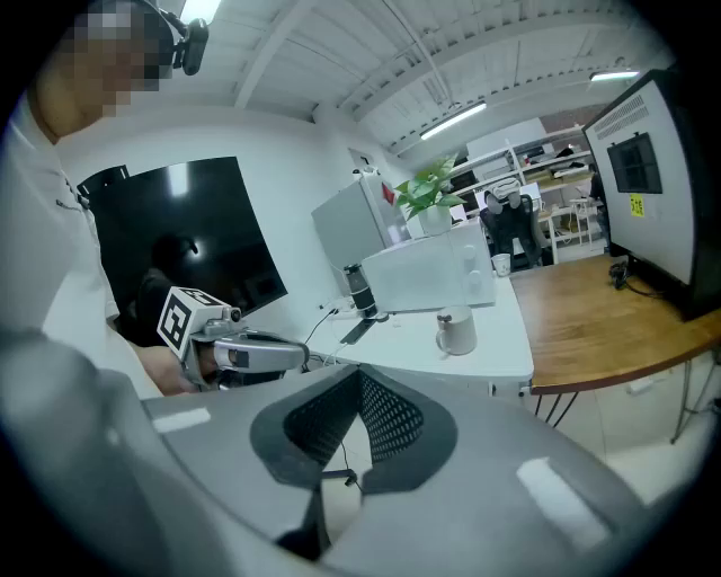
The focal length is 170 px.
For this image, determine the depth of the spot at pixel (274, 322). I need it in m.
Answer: 0.99
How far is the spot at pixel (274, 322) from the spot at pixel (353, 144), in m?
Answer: 2.09
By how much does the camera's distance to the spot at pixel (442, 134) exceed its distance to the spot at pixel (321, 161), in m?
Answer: 1.22
